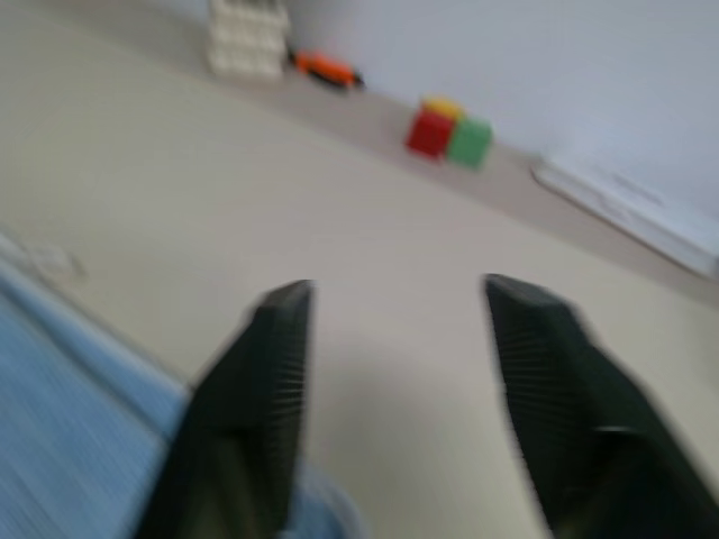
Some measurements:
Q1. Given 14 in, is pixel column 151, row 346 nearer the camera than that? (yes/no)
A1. yes

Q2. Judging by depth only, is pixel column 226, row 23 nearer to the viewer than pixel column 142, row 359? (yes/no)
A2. no

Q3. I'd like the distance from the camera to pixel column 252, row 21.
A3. I'd say 18.9 in.

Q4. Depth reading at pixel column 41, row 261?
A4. The depth is 8.5 in.

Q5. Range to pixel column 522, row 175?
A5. 19.5 in, roughly.

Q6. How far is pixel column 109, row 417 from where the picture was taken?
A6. The depth is 6.3 in.

